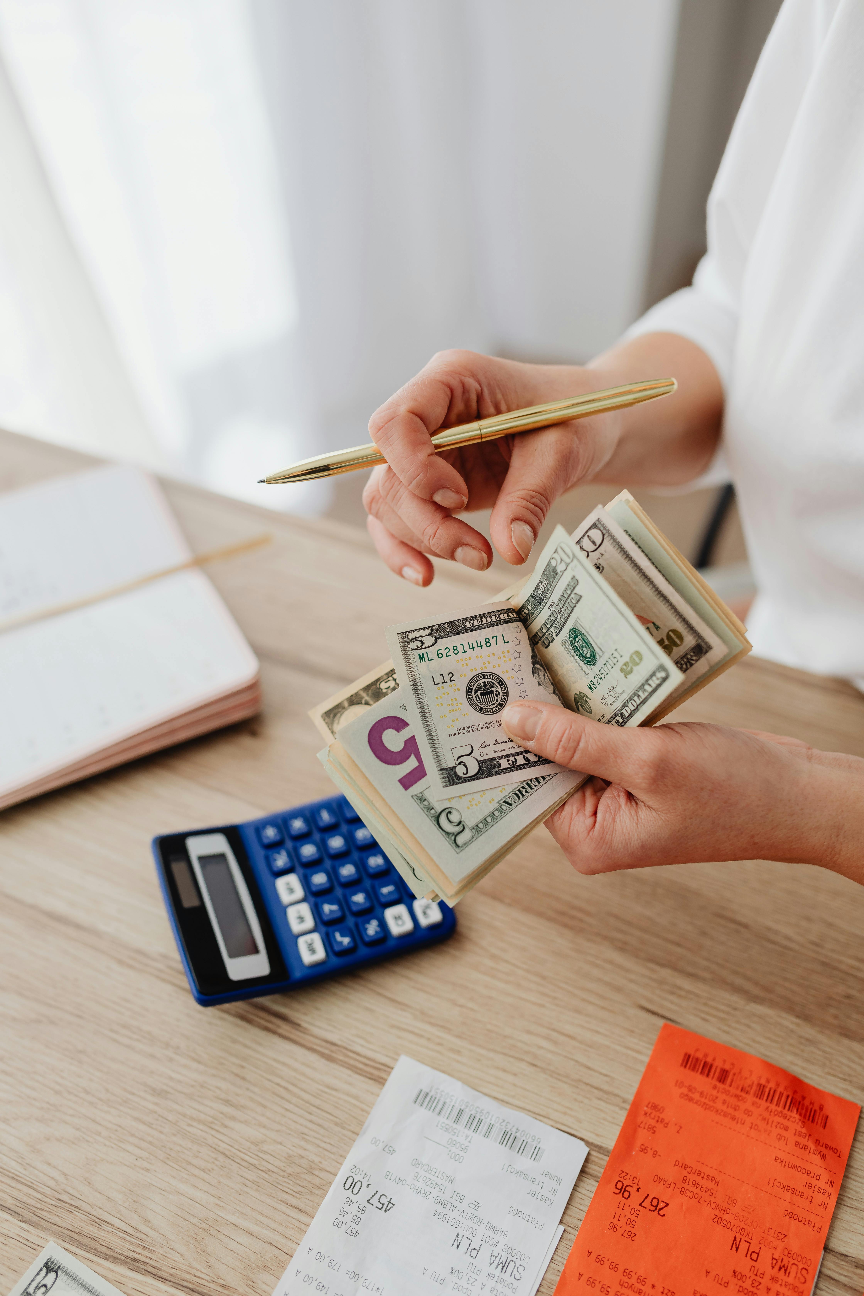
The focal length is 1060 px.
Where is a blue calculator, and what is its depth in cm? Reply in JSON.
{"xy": [288, 901], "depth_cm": 38.1}
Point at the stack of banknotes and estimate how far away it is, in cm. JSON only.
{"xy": [504, 655], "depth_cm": 35.5}
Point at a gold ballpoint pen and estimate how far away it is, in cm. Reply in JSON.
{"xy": [483, 429], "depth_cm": 38.2}
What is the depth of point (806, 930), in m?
0.376
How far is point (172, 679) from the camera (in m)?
0.443
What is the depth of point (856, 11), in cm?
39.1
